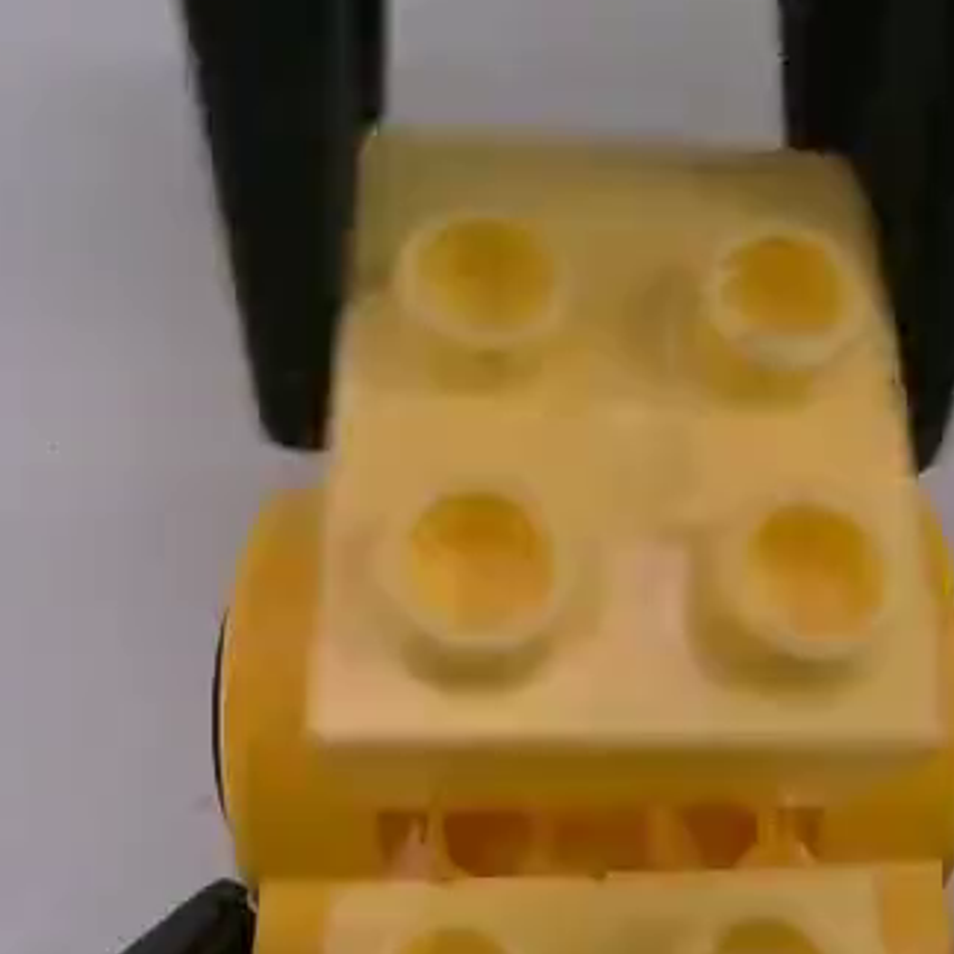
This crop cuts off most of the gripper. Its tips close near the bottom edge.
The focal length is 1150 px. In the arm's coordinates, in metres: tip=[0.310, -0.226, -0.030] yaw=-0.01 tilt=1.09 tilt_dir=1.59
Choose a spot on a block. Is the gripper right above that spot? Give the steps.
Block: pixel (625, 569)
Spot straight below the gripper: (620, 940)
Error right in the image ≈ 0.003 m
Error up in the image ≈ 0.005 m
Image right, in the arm's axes = (cos(yaw), sin(yaw)) = (cos(-0.01), sin(-0.01)) = (1.000, -0.010)
Image up, in the arm's axes = (-sin(yaw), cos(yaw)) = (0.010, 1.000)
Move = error right × image right + error up × image up = 0.003 × (1.000, -0.010) + 0.005 × (0.010, 1.000) = (0.003, 0.005) m
New position = tip + move = (0.310, -0.226) + (0.003, 0.005) = (0.313, -0.221) m
Length of the move = √(0.003² + 0.005²) = 0.006 m
Lined up (within 0.02 m)? 0.006 < 0.02, so yes
